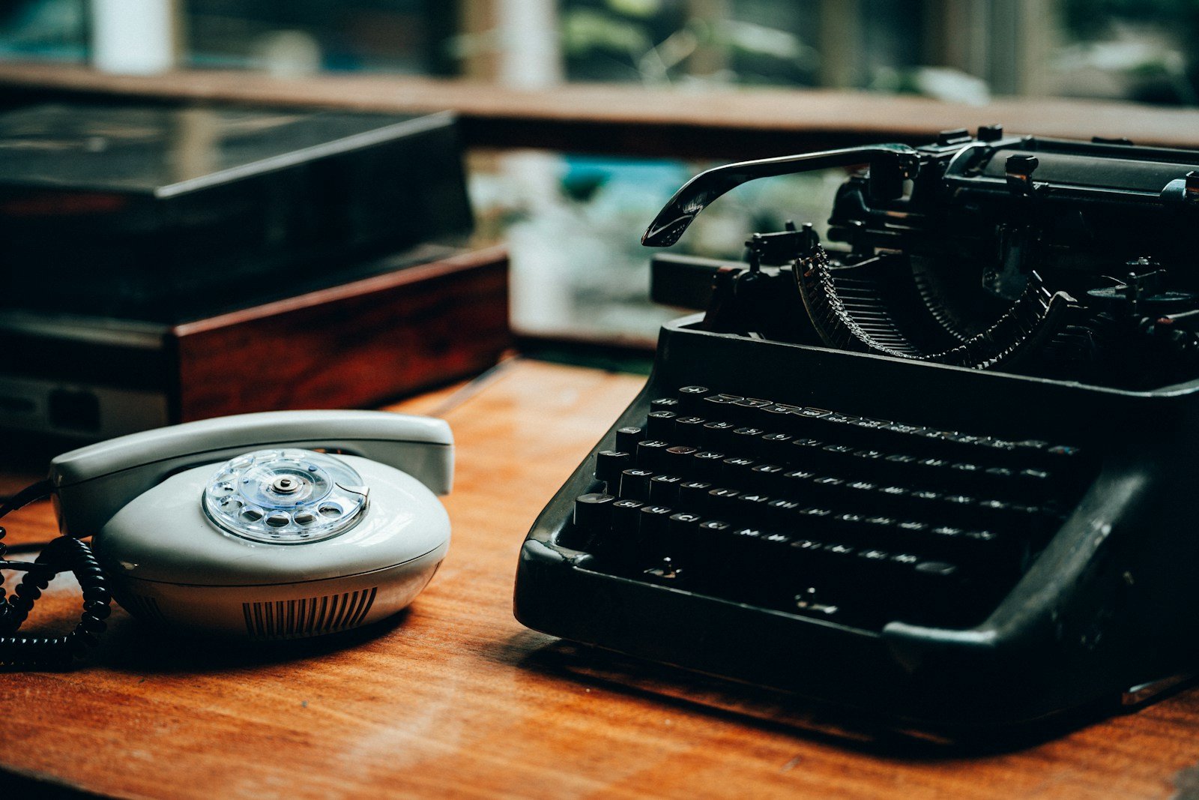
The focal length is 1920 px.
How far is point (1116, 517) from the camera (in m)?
0.893
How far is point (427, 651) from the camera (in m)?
0.982
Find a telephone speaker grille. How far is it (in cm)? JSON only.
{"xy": [307, 614], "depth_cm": 96.6}
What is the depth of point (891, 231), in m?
1.087
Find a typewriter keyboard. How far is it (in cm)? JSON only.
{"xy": [821, 509], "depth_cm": 93.7}
